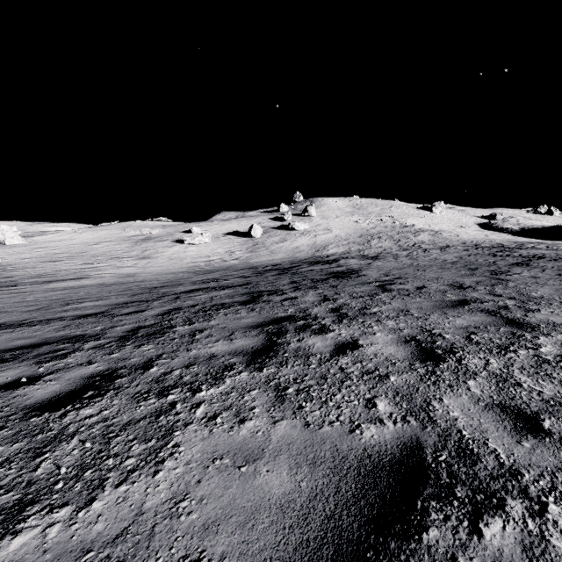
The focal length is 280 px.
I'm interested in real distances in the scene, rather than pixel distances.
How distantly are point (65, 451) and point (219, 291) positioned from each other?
8469 millimetres

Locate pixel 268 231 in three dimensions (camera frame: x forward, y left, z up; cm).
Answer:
(4688, 212, 828)

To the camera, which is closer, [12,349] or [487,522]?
[487,522]

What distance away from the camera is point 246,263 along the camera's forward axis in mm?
28812

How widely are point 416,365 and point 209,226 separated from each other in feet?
168

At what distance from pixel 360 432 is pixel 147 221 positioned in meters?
62.2

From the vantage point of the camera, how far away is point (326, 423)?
2268 mm

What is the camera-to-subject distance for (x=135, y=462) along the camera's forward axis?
1.95m

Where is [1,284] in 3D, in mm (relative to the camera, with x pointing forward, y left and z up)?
(18062, 17978, -198)

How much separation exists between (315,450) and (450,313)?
4592mm

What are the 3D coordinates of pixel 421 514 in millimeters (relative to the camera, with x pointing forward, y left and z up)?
(1474, -735, -1223)

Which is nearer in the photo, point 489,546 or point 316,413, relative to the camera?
point 489,546

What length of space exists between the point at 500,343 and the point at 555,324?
5.22 feet

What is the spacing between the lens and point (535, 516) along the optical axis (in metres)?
1.44

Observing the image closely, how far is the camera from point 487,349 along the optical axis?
3.60 meters

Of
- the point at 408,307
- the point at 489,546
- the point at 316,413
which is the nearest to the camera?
the point at 489,546

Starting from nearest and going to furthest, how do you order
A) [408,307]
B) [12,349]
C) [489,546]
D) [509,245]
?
[489,546], [12,349], [408,307], [509,245]

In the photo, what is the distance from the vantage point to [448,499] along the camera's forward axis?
1.55 m

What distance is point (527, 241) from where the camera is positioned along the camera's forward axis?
96.5ft

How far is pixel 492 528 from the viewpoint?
1386 millimetres

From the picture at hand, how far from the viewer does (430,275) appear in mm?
11344

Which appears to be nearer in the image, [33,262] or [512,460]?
[512,460]

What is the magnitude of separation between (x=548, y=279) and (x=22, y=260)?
3959 cm
